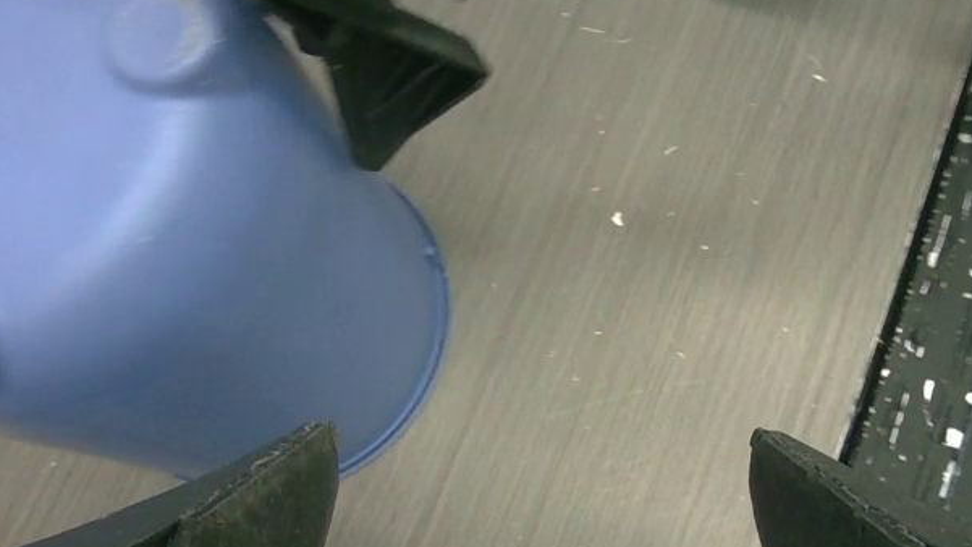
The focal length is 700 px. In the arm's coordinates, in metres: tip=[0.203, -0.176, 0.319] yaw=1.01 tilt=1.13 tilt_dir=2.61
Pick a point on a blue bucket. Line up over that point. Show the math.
Blue bucket: at (160, 285)
Where the gripper would land: (573, 508)
Gap right in the image: about -0.122 m
Gap up in the image: about 0.055 m
Image right, in the arm's axes = (cos(yaw), sin(yaw)) = (cos(1.01), sin(1.01)) = (0.532, 0.847)
Image up, in the arm's axes = (-sin(yaw), cos(yaw)) = (-0.847, 0.532)
Move = gap right * image right + gap up * image up = -0.122 * (0.532, 0.847) + 0.055 * (-0.847, 0.532) = (-0.111, -0.074) m
Target = tip + move = (0.203, -0.176) + (-0.111, -0.074) = (0.092, -0.250) m
Distance to move = sqrt((-0.111)^2 + (-0.074)^2) = 0.133 m
Lined up before the move (within 0.02 m)? 0.133 >= 0.02, so no
